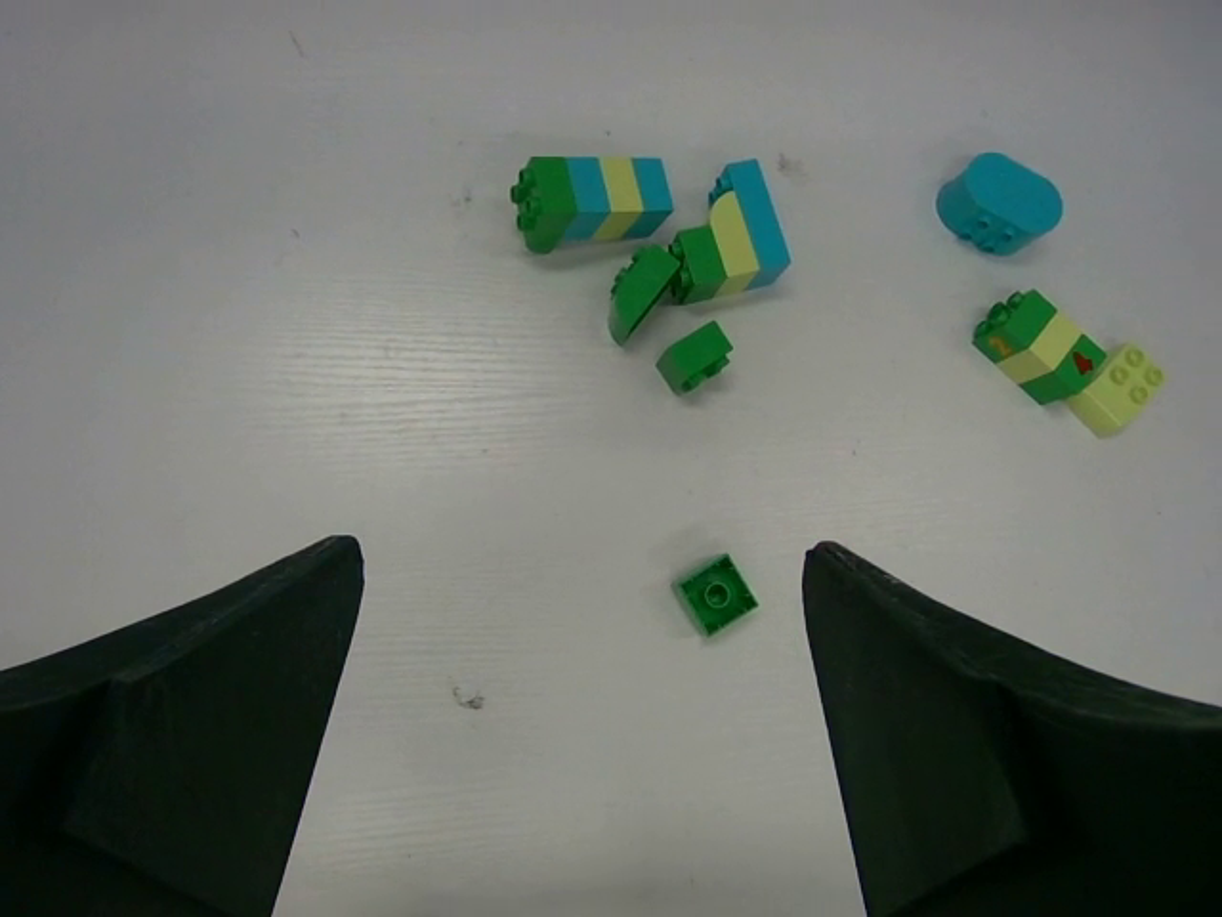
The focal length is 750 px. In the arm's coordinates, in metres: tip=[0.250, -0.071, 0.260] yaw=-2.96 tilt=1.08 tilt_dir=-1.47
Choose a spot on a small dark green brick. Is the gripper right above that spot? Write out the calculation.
Small dark green brick: pixel (715, 593)
Going straight down, the gripper lands at: (524, 590)
Gap right in the image ≈ 0.099 m
Gap up in the image ≈ -0.001 m
Image right, in the arm's axes = (cos(yaw), sin(yaw)) = (cos(-2.96), sin(-2.96)) = (-0.984, -0.181)
Image up, in the arm's axes = (-sin(yaw), cos(yaw)) = (0.181, -0.984)
Move = gap right × image right + gap up × image up = 0.099 × (-0.984, -0.181) + (-0.001) × (0.181, -0.984) = (-0.098, -0.017) m
Target = tip + move = (0.250, -0.071) + (-0.098, -0.017) = (0.152, -0.088) m
Length of the move = √((-0.098)² + (-0.017)²) = 0.099 m
Lined up (within 0.02 m)? 0.099 ≥ 0.02, so no
